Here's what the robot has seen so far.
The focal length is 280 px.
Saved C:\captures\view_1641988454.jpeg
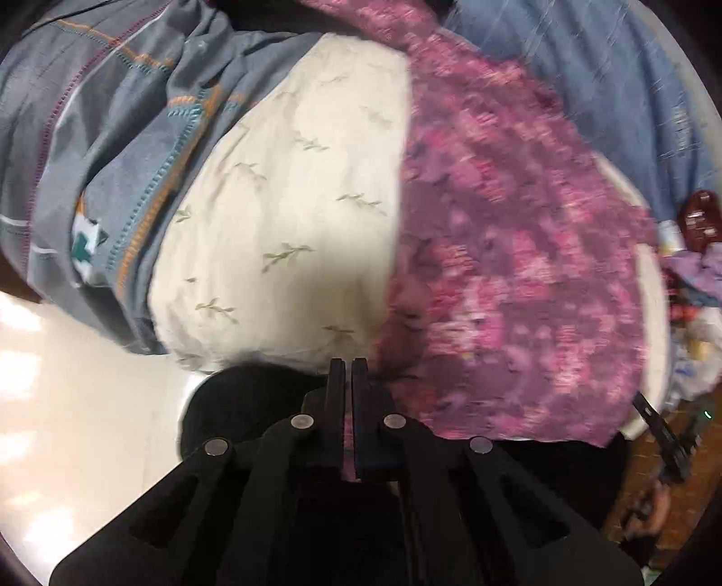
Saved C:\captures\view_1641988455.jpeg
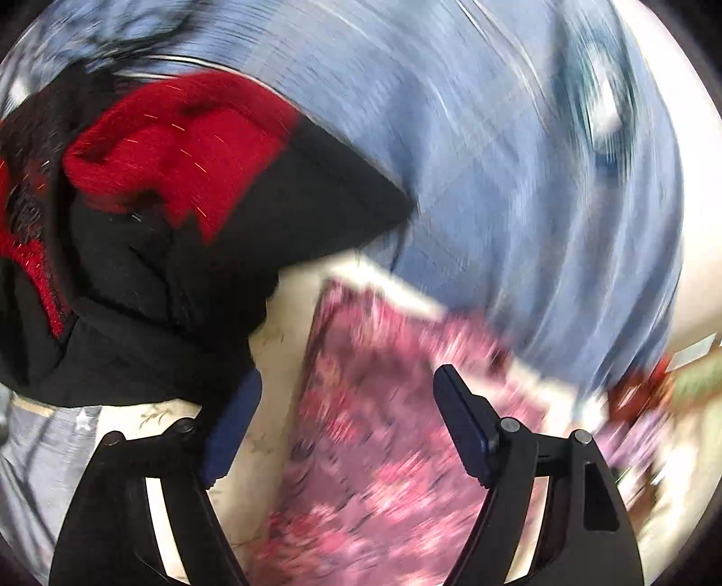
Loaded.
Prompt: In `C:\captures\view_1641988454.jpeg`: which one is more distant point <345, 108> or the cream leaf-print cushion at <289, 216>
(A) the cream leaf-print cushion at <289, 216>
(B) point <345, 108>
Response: B

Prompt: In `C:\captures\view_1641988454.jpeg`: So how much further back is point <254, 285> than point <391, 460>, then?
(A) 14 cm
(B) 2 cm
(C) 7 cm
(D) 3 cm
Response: C

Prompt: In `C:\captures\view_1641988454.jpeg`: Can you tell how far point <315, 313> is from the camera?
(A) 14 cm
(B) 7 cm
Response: A

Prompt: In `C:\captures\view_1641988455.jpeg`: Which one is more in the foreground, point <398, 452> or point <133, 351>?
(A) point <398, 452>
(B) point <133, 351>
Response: B

